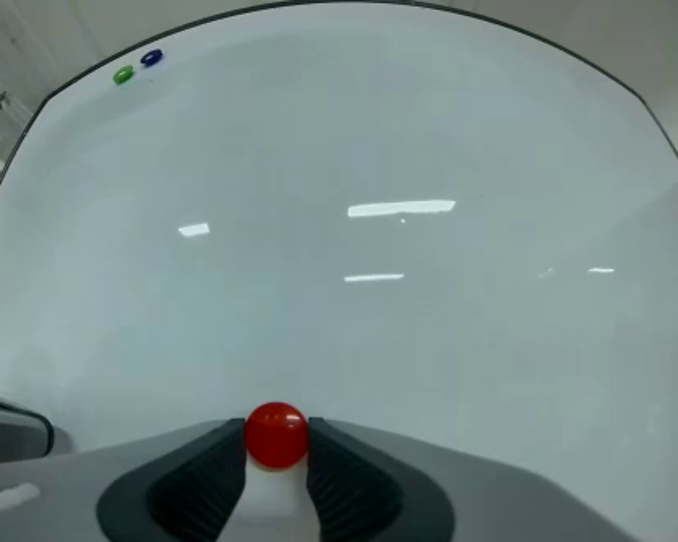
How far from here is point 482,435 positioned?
118mm

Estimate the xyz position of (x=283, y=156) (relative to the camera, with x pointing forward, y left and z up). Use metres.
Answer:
(0.160, 0.036, 0.080)

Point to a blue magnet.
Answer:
(150, 55)

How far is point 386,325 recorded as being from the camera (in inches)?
5.17

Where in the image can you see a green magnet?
(122, 75)

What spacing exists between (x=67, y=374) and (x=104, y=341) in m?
0.049

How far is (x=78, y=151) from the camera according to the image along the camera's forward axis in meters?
0.158

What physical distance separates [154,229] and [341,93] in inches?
7.16

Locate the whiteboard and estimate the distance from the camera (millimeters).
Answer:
(406, 208), 154 millimeters

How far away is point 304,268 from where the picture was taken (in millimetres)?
137

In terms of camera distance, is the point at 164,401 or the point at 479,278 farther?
the point at 479,278

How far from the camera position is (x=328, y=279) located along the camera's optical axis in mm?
136

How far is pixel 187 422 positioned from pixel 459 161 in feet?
0.807

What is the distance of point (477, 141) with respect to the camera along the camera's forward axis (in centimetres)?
18.1

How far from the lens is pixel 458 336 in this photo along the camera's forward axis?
5.24 inches

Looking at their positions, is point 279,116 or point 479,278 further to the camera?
point 279,116

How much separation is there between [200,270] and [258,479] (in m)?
0.126

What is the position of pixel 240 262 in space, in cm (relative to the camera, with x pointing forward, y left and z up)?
(13.5, 5.7, 0.6)

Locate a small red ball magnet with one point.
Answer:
(276, 437)

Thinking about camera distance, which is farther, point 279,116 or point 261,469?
point 279,116

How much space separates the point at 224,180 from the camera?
152 millimetres
